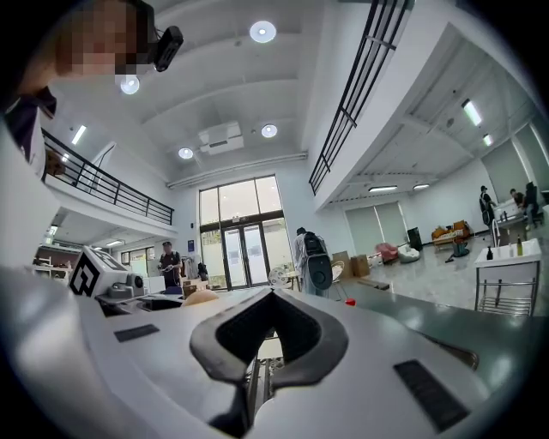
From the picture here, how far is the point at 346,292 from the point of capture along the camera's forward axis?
224.7cm

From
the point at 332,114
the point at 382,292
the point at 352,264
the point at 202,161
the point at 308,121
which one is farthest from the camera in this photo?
the point at 202,161

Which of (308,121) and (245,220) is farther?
(245,220)

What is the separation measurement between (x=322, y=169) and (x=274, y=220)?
2317 millimetres

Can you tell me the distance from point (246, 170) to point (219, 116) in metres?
2.141

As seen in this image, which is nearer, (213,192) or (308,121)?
(308,121)

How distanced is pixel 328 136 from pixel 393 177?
2.213m

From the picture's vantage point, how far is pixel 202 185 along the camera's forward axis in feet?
15.595

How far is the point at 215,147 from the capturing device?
381.7cm

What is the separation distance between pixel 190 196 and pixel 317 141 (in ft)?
16.585

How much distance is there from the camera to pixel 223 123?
3199 millimetres

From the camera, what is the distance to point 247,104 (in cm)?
309.5

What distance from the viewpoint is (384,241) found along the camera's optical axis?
413.4 cm

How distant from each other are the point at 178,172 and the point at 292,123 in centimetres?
499.6

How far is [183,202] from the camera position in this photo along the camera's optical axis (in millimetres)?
4547

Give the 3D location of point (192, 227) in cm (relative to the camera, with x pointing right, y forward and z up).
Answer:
(-304.7, 430.5, -18.1)

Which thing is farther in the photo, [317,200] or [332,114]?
[317,200]

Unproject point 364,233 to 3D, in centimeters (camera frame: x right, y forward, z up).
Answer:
(326.9, 424.4, -40.3)

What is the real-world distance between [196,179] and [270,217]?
10.708 feet

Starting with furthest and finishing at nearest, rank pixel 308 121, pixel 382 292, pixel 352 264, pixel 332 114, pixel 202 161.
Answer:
pixel 202 161 → pixel 352 264 → pixel 308 121 → pixel 332 114 → pixel 382 292

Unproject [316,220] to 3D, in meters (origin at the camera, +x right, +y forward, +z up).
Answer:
(1.388, 4.322, 0.065)

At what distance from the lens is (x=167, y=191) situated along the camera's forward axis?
430.2 centimetres

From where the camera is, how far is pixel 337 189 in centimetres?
294.1
